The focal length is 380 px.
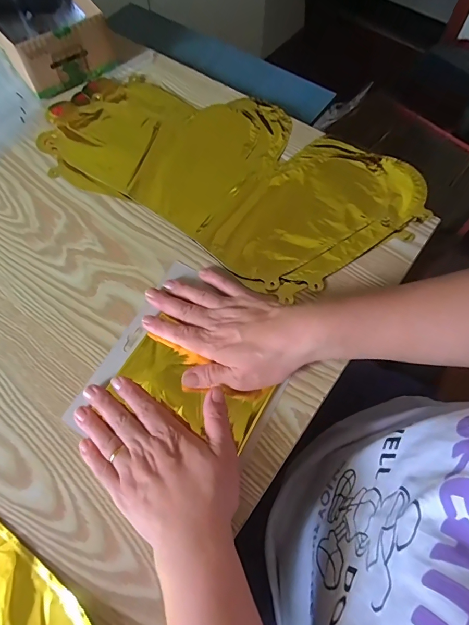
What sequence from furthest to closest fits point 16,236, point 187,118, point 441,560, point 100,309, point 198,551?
point 187,118 → point 16,236 → point 100,309 → point 198,551 → point 441,560

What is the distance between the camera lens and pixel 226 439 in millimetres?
309

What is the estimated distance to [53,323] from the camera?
0.386 meters

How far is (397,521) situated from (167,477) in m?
0.162

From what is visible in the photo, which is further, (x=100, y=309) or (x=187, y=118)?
(x=187, y=118)

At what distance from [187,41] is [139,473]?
64.3 centimetres

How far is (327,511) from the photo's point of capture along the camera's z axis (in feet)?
1.145

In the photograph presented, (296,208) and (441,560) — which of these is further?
(296,208)

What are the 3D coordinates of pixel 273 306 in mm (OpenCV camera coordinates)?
(36, -6, 348)

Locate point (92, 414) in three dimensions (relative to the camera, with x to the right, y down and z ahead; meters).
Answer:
(-0.126, 0.091, 0.337)

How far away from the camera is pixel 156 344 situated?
37.6 cm

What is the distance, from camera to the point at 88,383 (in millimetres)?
356

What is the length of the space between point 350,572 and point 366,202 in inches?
14.14

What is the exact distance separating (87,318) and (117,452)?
0.142 metres

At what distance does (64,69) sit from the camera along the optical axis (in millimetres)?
512

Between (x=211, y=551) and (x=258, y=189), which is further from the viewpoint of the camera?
(x=258, y=189)

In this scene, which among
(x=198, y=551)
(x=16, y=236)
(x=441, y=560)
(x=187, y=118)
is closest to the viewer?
(x=441, y=560)

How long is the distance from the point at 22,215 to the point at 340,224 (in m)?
0.368

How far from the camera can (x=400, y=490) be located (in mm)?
250

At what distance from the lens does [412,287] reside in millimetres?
311

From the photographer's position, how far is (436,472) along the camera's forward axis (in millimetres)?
228

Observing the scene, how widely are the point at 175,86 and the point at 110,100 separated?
95mm

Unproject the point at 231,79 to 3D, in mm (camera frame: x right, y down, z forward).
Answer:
(-5, -378, 614)
